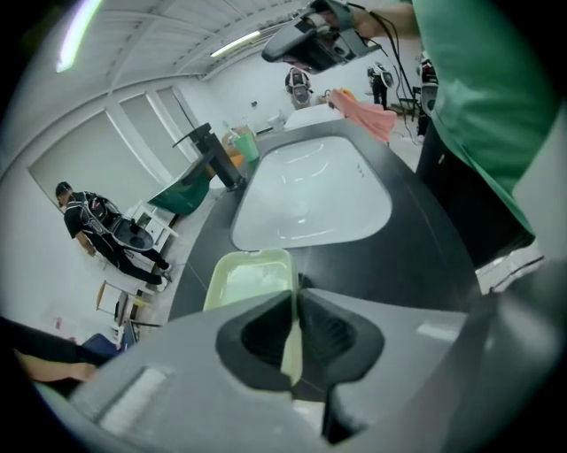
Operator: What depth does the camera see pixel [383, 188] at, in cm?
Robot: 22.5 centimetres
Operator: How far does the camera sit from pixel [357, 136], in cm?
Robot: 38.0 centimetres
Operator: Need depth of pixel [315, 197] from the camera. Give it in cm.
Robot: 27.6 centimetres
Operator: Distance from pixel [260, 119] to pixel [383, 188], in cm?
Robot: 563.3 centimetres
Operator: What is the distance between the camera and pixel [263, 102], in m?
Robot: 3.720 metres
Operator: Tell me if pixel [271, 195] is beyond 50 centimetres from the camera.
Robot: no
